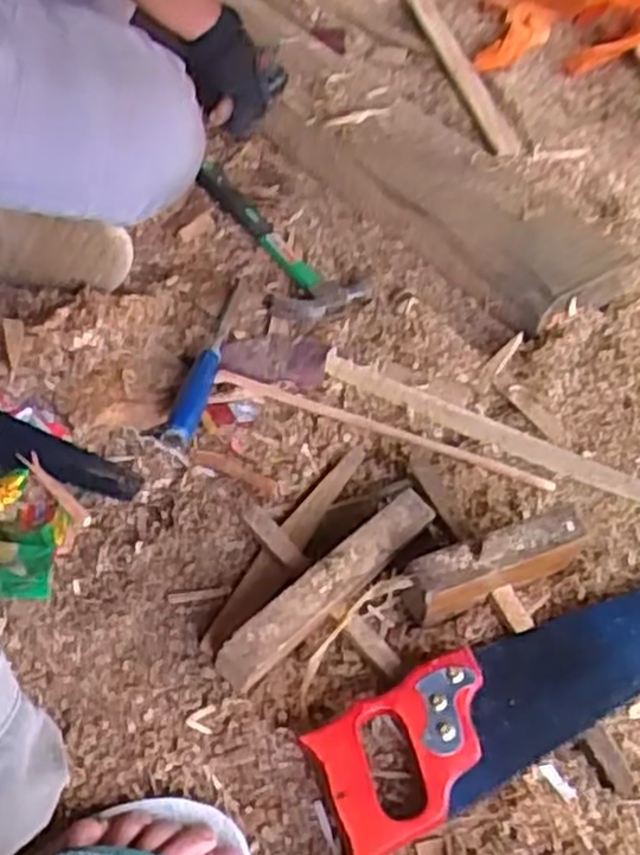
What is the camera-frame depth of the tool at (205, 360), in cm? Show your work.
Opposite edges: (239, 280), (173, 446)
Actual size parallel to the image plane ~ 15.7 cm
Apparent size = sqrt((239 - 173)**2 + (446 - 280)**2) = 179 px
Focal length ~ 900 px
Distance = focal length * actual size / apparent size = 900 * 15.7 / 179 = 78.9 cm
